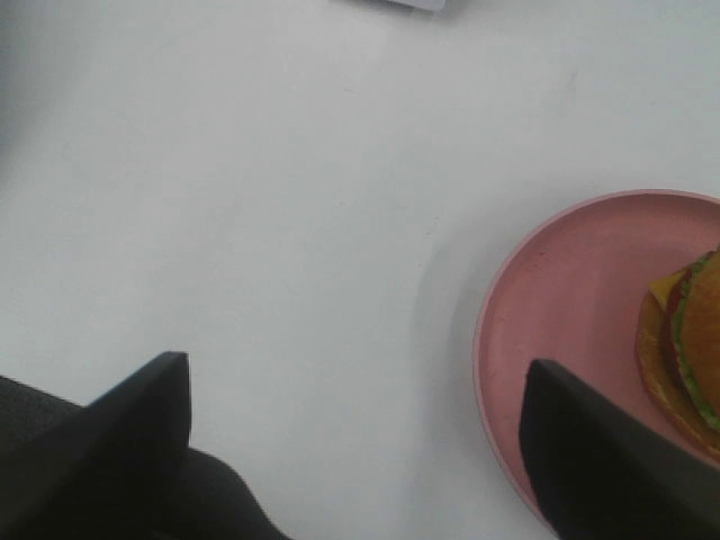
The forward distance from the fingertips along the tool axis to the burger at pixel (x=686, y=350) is 11.8 cm.
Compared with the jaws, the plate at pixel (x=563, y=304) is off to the right.
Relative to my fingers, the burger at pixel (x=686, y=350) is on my right.
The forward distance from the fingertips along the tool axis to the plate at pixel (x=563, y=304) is 17.7 cm.
